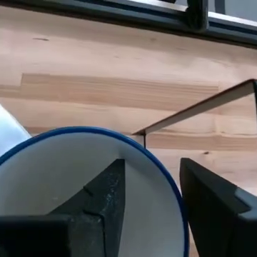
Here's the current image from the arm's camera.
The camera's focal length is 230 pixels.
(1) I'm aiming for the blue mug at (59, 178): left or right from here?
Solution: Left.
